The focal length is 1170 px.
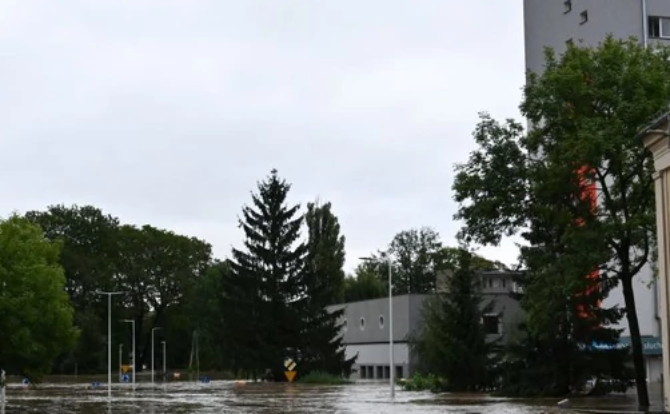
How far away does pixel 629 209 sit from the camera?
4027cm

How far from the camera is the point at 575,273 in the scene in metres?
40.3

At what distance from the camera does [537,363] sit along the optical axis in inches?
2160

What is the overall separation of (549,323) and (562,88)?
8.65m

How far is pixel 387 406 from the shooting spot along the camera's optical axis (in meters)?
46.6

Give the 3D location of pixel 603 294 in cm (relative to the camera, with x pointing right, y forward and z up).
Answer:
(1074, 4672, -351)

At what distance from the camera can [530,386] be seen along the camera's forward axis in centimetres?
5482

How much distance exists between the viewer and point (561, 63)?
136ft

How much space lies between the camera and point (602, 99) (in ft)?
133

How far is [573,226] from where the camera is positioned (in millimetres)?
41158

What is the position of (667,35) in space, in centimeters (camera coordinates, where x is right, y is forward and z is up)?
(1930, 6896, 986)

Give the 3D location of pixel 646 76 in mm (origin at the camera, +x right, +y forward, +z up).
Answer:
(10508, 40017, 4348)

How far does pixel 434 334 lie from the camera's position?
208 feet
